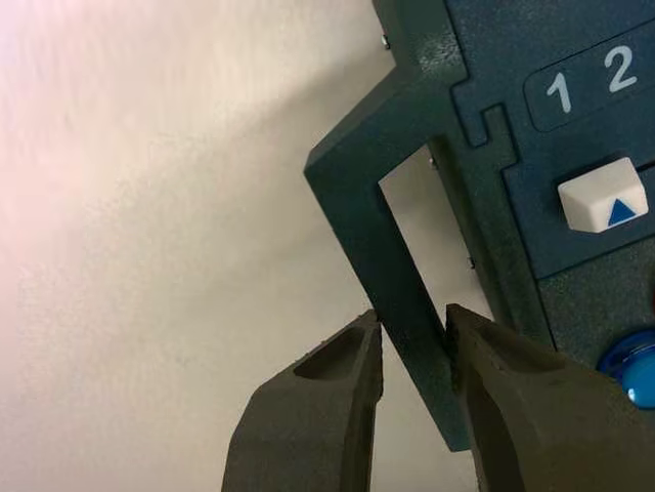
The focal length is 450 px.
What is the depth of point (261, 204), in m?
0.21
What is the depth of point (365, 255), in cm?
12.2
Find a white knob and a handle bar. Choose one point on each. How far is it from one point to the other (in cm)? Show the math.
White knob: at (602, 195), depth ≈ 11.2 cm
Handle bar: at (401, 276), depth ≈ 12.5 cm
Gap across the image ≈ 5.5 cm
Depth gap = 12.5 − 11.2 = 1.3 cm
Straight-line distance = √(gap across the image² + depth gap²) = √(5.5² + 1.3²) = 5.7 cm
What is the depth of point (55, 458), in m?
0.27
